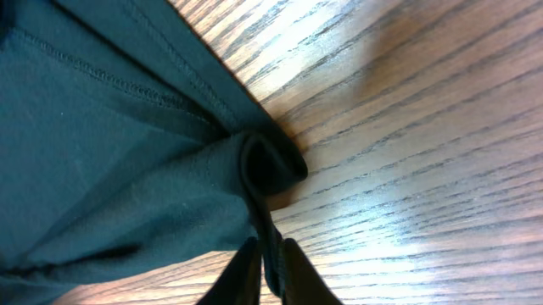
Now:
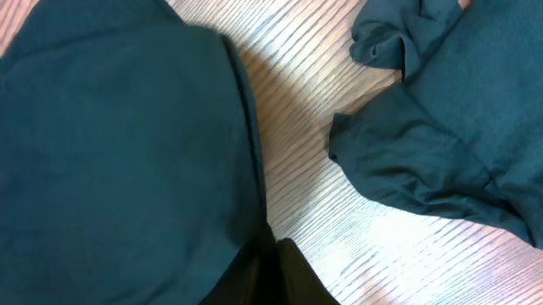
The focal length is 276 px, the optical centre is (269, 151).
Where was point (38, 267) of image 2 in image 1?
out of view
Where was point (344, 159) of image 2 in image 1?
out of view
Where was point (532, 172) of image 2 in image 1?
out of view
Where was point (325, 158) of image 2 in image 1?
out of view
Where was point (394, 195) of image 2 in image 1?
out of view
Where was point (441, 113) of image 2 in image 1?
out of view
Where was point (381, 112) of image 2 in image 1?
out of view
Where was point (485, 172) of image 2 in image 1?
out of view
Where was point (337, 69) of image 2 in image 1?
out of view
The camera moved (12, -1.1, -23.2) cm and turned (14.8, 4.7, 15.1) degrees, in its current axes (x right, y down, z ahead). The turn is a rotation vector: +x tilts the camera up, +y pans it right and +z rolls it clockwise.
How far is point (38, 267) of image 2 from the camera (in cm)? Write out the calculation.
Match in image 1: out of view, so can't triangulate
Depth by eye: about 41.1 cm
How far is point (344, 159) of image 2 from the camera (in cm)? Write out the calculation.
Match in image 1: out of view, so can't triangulate
Depth by eye: about 30.7 cm
